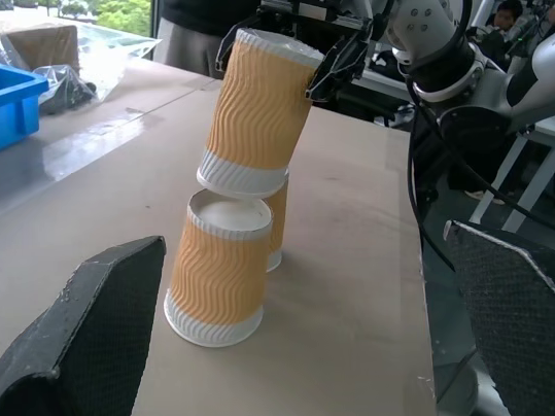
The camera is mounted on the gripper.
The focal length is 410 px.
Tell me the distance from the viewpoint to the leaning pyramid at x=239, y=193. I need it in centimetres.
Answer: 24cm
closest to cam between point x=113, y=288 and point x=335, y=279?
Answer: point x=113, y=288
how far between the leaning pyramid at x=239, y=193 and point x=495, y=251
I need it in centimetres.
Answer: 17cm
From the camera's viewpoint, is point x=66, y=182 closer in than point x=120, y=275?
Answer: no
